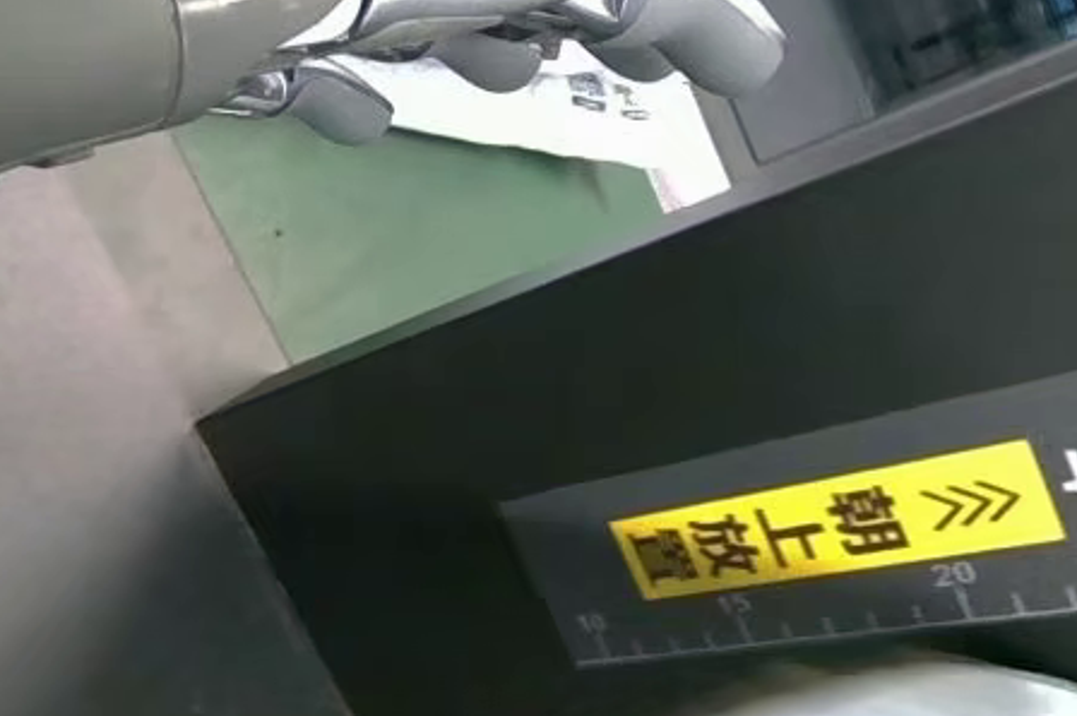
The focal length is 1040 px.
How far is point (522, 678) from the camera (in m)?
0.243
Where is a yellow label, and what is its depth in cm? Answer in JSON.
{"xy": [958, 503], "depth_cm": 17.7}
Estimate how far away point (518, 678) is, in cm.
24.4
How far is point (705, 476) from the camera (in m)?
0.200
